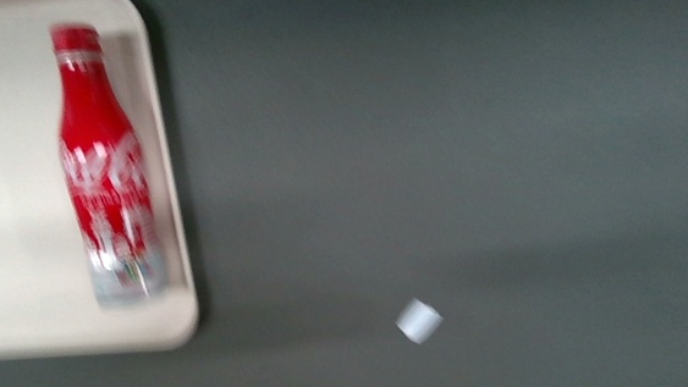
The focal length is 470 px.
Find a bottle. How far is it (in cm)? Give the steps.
Location: (105, 194)
Edge pixels: (74, 24), (131, 300)
Span in the image = sqrt((131 - 74)^2 + (300 - 24)^2) = 282 px
True span ≈ 18.8 cm
Depth = focal length * true span / span in the image = 470 * 18.8 / 282 = 31.3 cm
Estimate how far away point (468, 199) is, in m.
0.34
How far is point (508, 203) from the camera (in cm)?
34.4
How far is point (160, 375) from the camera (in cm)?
40.1
